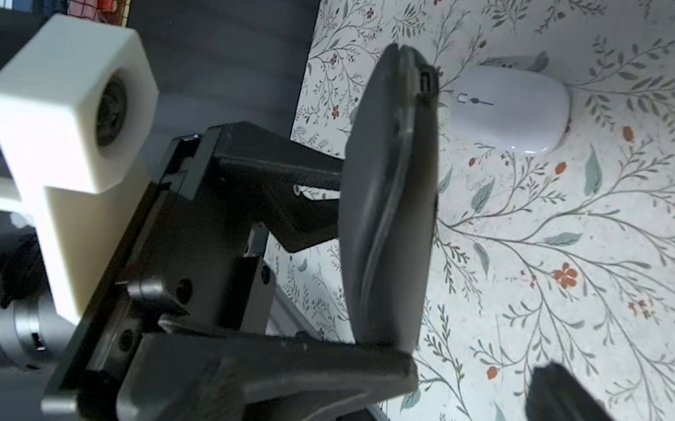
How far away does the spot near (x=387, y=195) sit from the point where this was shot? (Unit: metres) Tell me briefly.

Depth: 0.114 m.

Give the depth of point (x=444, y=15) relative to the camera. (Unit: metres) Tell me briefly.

Approximately 0.409 m.

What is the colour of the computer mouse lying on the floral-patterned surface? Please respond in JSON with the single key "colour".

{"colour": "white"}

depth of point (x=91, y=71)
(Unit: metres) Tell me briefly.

Depth: 0.105 m.

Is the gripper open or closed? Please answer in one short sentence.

The gripper is partly open, with its jaws around a dark, curved object.

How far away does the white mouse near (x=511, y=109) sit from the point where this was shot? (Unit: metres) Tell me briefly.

Approximately 0.305 m.

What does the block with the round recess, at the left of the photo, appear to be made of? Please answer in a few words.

Hard plastic

